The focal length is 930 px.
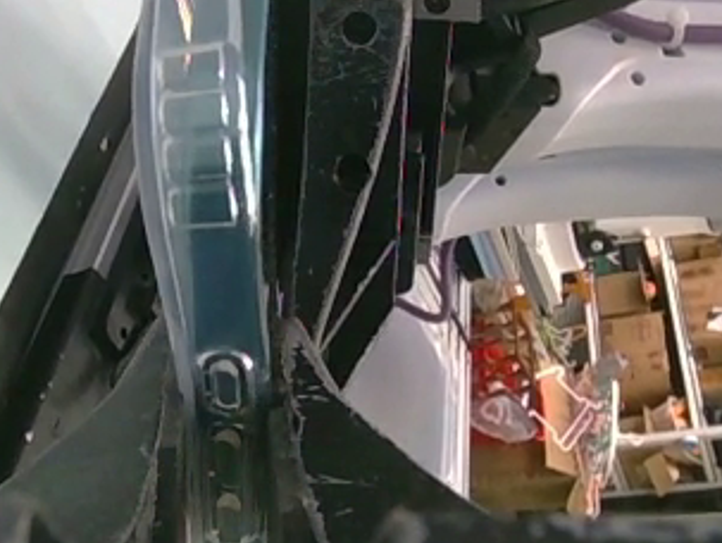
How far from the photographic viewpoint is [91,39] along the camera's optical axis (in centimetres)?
49.6

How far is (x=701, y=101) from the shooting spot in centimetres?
38.0

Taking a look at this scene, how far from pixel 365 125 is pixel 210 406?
0.111 m

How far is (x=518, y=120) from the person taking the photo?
35.5 cm

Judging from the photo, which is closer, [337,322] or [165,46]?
[165,46]

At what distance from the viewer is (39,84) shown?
0.444 m

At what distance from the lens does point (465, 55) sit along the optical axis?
0.328m

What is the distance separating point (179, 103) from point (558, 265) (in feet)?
4.788

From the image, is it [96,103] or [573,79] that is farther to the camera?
[96,103]

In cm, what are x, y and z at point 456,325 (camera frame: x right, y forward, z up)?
(10.6, 109.4, -6.0)

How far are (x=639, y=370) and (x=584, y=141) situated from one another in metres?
4.255

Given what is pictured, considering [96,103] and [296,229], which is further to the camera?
[96,103]

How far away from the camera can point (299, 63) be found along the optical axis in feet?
0.725

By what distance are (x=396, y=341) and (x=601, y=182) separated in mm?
447

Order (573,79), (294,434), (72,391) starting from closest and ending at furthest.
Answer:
(294,434)
(573,79)
(72,391)

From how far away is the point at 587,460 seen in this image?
4.132 m

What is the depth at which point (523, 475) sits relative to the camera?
13.393 ft

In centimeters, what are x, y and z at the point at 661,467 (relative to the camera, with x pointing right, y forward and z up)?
(134.8, 448.6, -88.8)

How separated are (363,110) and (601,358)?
13.979 ft

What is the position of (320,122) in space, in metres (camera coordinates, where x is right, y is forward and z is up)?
(-0.010, 0.212, 0.034)

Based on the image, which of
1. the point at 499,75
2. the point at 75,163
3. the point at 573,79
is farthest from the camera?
the point at 75,163

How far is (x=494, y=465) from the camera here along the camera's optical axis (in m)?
4.091

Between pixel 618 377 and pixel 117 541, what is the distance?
4401 millimetres
